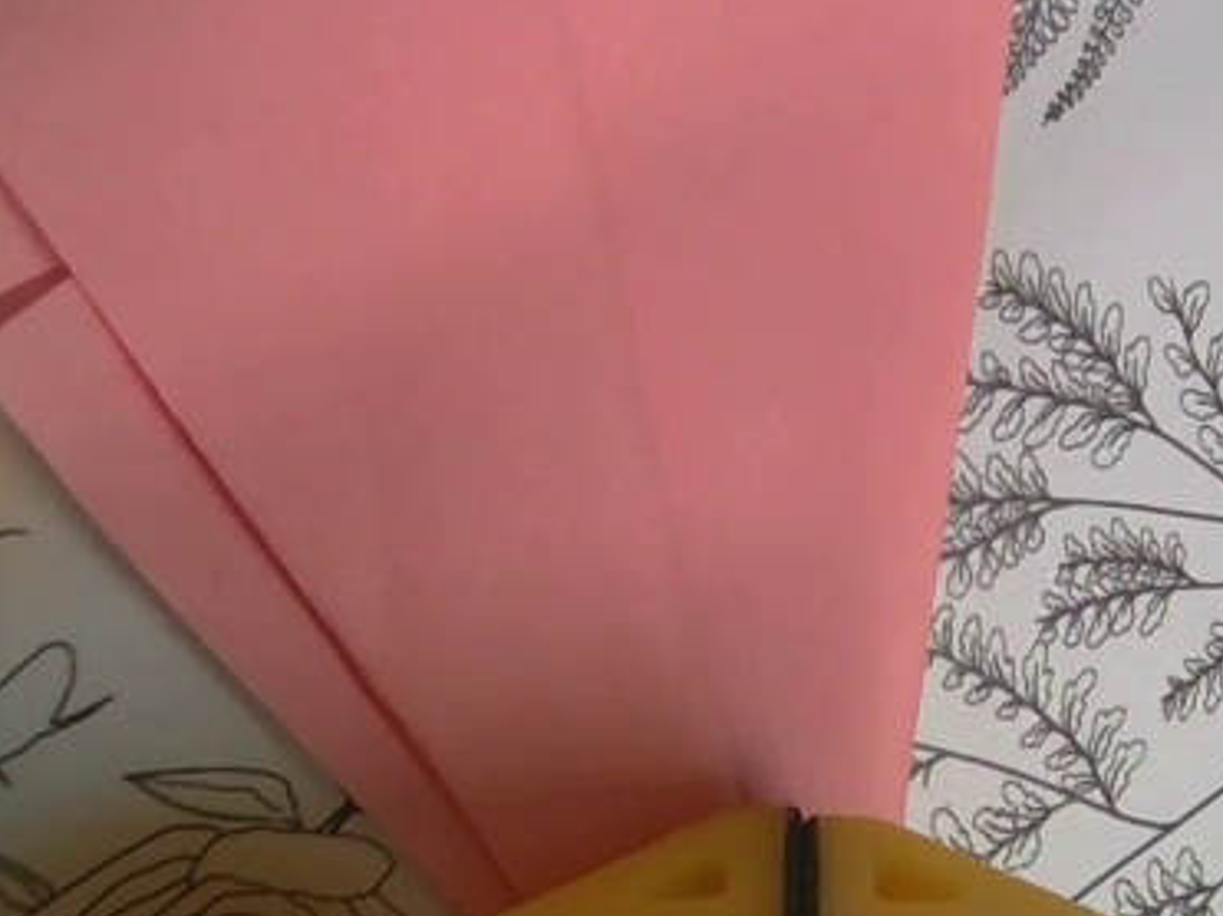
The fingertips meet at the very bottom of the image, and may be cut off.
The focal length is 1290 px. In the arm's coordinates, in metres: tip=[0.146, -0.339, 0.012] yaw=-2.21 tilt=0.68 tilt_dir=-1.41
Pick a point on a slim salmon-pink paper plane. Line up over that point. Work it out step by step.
Slim salmon-pink paper plane: at (407, 67)
Where the gripper would land: (780, 873)
Error right in the image ≈ -0.027 m
Error up in the image ≈ 0.057 m
Image right, in the arm's axes = (cos(yaw), sin(yaw)) = (cos(-2.21), sin(-2.21)) = (-0.597, -0.803)
Image up, in the arm's axes = (-sin(yaw), cos(yaw)) = (0.803, -0.597)
Move = error right × image right + error up × image up = -0.027 × (-0.597, -0.803) + 0.057 × (0.803, -0.597) = (0.062, -0.012) m
Goal = tip + move = (0.146, -0.339) + (0.062, -0.012) = (0.208, -0.351) m
Length of the move = √(0.062² + (-0.012)²) = 0.063 m
Lined up to begin with (within 0.02 m)? 0.063 ≥ 0.02, so no
